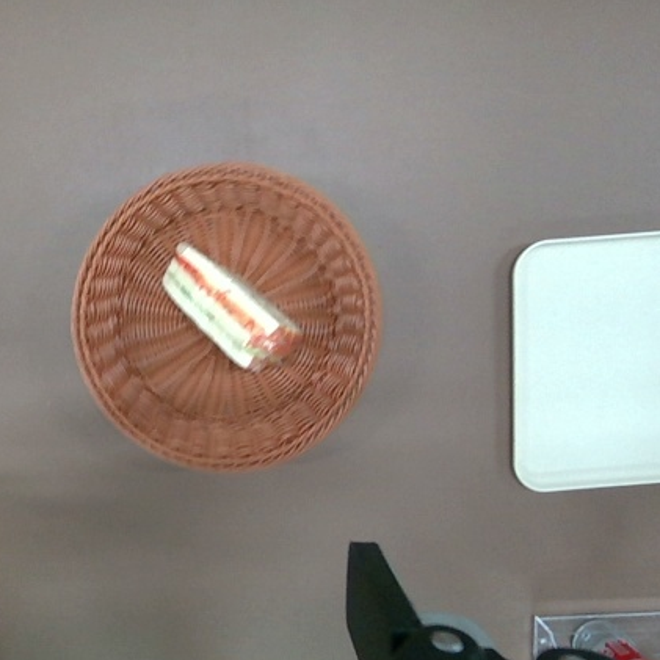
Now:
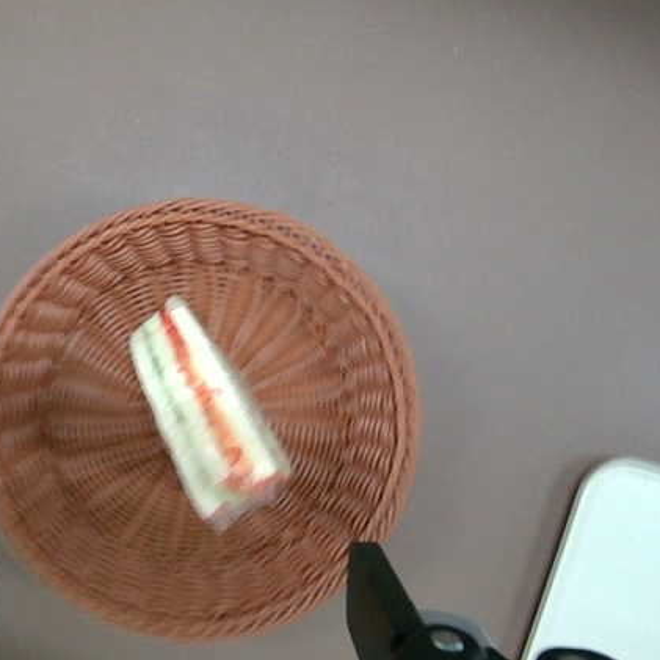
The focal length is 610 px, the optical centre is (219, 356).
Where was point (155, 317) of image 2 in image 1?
[173, 261]
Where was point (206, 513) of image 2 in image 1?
[245, 365]
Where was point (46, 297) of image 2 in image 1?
[98, 274]
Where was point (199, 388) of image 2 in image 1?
[216, 294]
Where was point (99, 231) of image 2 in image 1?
[116, 218]
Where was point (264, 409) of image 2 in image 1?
[267, 297]
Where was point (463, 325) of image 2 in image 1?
[388, 189]
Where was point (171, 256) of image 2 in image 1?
[169, 217]
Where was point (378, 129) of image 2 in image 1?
[278, 73]
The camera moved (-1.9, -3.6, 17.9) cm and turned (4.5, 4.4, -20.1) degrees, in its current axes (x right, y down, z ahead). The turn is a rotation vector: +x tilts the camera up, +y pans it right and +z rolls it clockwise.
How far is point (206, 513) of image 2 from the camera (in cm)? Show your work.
Same point in image 1: (245, 365)
Lens distortion: small
With the camera's turn undone = (245, 365) rotated by (-4.5, -4.4, 20.1) degrees = (186, 412)
Parallax in y = 412 - 513 = -101 px
Pixels from centre = 412 - 356 = 56 px
Depth = (focal length * move down - pixels from centre * move ahead) / parallax = (610 * (-3.6) - 56 * 17.9) / (-101) = (-2196 - 1002.4) / (-101) = -3198.4 / (-101) = 31.7 cm
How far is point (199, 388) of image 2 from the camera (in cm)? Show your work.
Same point in image 1: (216, 294)
Lens distortion: small
With the camera's turn undone = (216, 294) rotated by (-4.5, -4.4, 20.1) degrees = (183, 336)
Parallax in y = 336 - 388 = -52 px
Pixels from centre = 336 - 356 = -20 px
Depth = (focal length * move down - pixels from centre * move ahead) / parallax = (610 * (-3.6) - (-20) * 17.9) / (-52) = (-2196 - (-358)) / (-52) = -1838 / (-52) = 35.3 cm
